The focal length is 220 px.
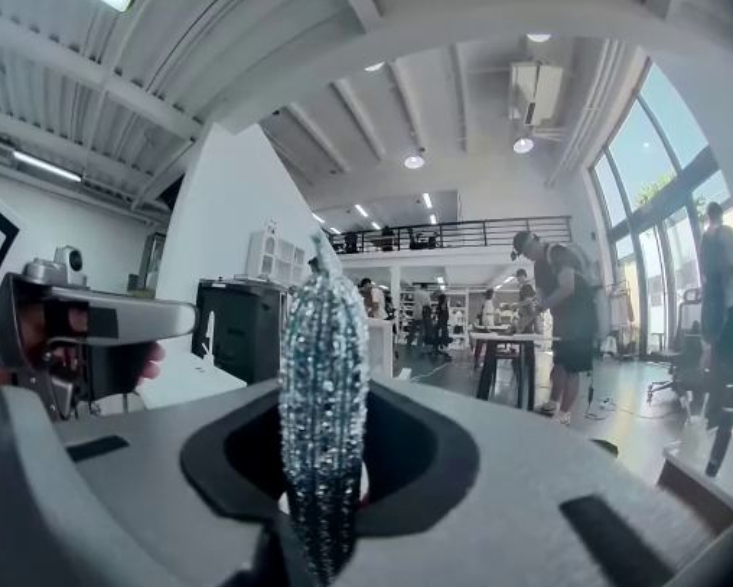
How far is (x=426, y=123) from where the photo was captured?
4284mm

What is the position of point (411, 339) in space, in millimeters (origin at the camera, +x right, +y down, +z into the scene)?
(1089, 1105, 5173)

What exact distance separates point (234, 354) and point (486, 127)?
641.6 centimetres

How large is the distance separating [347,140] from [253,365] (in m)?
5.899

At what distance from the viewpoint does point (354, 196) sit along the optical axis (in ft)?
19.881

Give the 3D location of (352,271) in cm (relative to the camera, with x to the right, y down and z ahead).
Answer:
(-41.4, -66.6, 660.0)

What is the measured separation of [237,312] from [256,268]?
1.515m

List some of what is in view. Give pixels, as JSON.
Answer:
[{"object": "glittery scrubber", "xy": [325, 368]}]

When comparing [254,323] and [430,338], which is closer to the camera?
[254,323]

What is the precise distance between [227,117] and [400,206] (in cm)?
564.7

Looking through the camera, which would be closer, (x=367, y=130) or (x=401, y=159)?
(x=367, y=130)

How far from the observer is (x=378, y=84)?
3.320 metres

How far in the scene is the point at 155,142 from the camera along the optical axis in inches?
53.60

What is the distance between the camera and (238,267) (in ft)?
7.945

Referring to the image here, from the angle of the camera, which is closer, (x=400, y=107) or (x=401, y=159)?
(x=400, y=107)

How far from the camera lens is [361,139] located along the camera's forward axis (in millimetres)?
4915

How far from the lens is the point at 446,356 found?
4594 millimetres

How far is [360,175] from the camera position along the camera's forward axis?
603.4 cm
